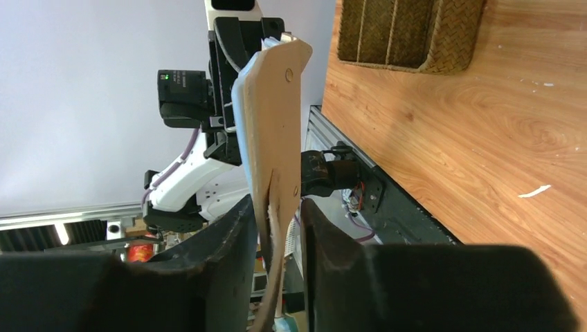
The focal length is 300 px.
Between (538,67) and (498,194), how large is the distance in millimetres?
139

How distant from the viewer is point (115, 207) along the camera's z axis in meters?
0.844

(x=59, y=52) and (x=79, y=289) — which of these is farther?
(x=59, y=52)

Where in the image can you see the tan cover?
[277,117]

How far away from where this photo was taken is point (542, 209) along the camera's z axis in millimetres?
295

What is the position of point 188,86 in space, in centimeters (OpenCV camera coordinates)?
(-11.4, -8.7, 33.1)

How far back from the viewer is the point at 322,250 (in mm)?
76

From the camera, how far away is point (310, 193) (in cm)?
58.1

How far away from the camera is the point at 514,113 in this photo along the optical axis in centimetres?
31.5

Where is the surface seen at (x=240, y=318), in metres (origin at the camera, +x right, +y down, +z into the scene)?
(-0.017, 0.052, 0.100)

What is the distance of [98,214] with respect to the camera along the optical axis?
83.0cm

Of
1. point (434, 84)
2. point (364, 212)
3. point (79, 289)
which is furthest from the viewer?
point (364, 212)

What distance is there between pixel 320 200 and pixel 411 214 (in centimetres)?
37.9

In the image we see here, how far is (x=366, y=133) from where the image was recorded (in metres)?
0.600

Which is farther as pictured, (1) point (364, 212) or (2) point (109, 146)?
(2) point (109, 146)

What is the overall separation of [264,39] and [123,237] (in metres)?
0.747

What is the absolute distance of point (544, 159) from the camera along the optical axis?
0.953ft

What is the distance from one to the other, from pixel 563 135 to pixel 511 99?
64 millimetres
